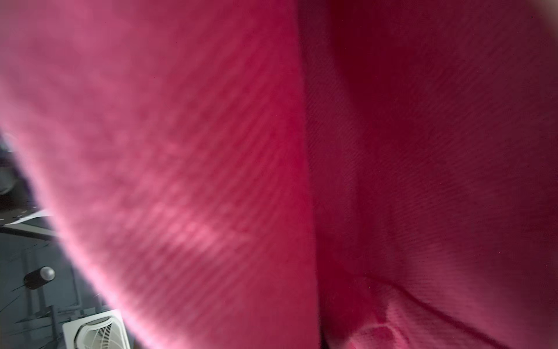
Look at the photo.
Tell me how far into the scene the spot at [255, 337] sits, measured from the camera. Use centimetres. Answer in JSON. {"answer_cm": 6.0}
Tell me how far into the scene the spot at [258, 315] sits, measured from the camera. Use centimetres. Answer in JSON. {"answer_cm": 6.0}
Tell me how far into the scene the spot at [290, 326] sits, measured from the camera. Use centimetres. Answer in JSON. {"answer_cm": 6.2}
Tell me how far into the scene the spot at [264, 335] sits, measured from the camera. Use centimetres. Answer in JSON. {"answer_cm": 6.2}
